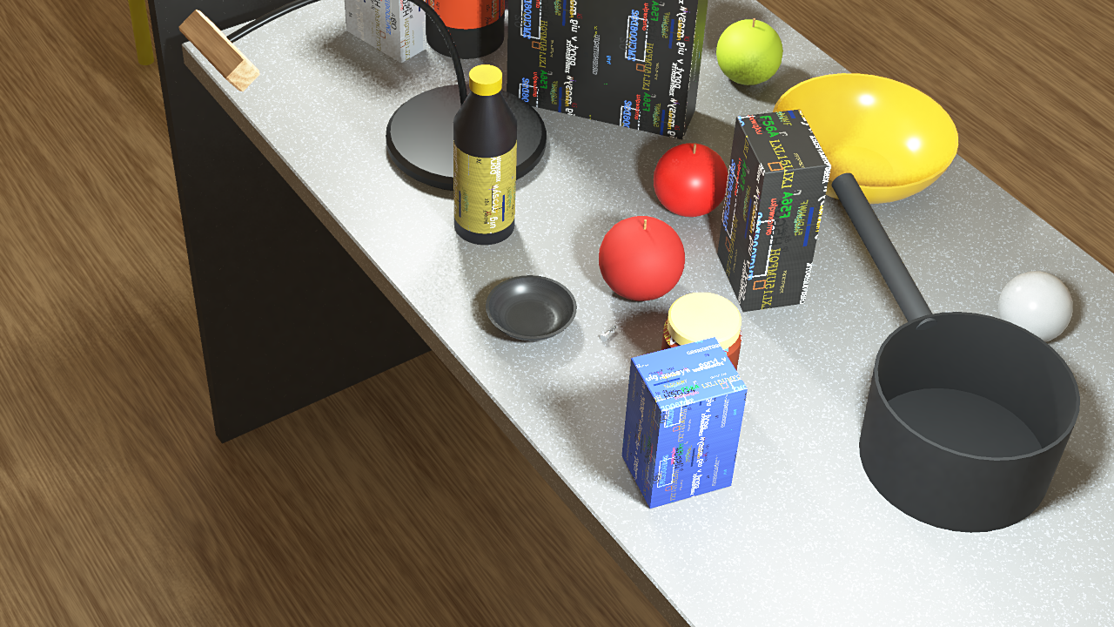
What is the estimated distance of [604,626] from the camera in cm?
217.6

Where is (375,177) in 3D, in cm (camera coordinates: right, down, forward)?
(-18.4, -13.8, 171.6)

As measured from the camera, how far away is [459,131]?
1.567 m

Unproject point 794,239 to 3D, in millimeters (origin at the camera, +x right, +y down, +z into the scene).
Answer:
(216, -67, 1541)

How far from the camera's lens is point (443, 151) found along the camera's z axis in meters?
1.722

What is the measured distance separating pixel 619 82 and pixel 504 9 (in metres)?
0.193

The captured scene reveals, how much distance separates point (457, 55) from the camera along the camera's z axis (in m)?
1.670

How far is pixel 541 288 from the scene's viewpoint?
1.591 meters

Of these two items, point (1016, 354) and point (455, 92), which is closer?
point (1016, 354)

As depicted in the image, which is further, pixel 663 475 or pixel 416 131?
pixel 416 131

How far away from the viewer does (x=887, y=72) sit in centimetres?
306.7

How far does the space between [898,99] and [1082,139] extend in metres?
1.300

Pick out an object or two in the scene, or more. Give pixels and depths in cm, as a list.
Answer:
- box (682,421): 135.4 cm

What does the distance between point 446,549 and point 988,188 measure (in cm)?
90.2

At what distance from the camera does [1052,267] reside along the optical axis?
1.655 metres

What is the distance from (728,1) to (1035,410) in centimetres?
69.7

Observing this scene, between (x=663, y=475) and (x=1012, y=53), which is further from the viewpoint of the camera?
(x=1012, y=53)

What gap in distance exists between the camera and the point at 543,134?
68.90 inches
